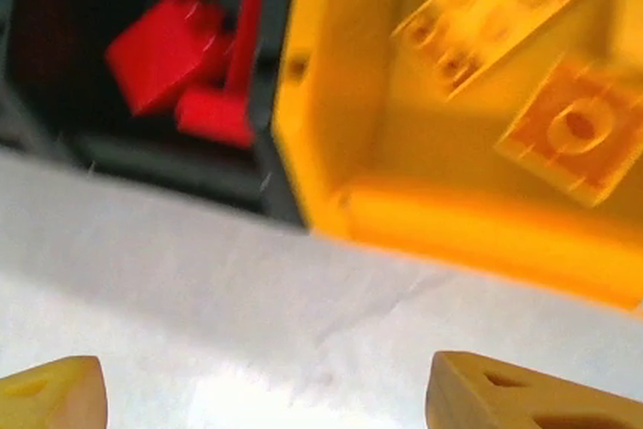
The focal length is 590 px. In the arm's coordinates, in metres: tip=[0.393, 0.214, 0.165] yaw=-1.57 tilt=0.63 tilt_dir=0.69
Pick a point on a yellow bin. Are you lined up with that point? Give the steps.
Yellow bin: pixel (486, 232)
Going straight down, the gripper lands at: (423, 259)
Gap right in the picture ~ 0.026 m
Gap up in the picture ~ 0.016 m
Picture right, in the arm's axes = (cos(yaw), sin(yaw)) = (cos(-1.57), sin(-1.57)) = (0.001, -1.000)
Picture up, in the arm's axes = (-sin(yaw), cos(yaw)) = (1.000, 0.001)
Move = gap right * picture right + gap up * picture up = 0.026 * (0.001, -1.000) + 0.016 * (1.000, 0.001) = (0.016, -0.026) m
New position = tip + move = (0.393, 0.214) + (0.016, -0.026) = (0.409, 0.188) m
Distance to move = sqrt(0.016**2 + (-0.026)**2) = 0.031 m
Lined up (within 0.02 m)? 0.031 >= 0.02, so no
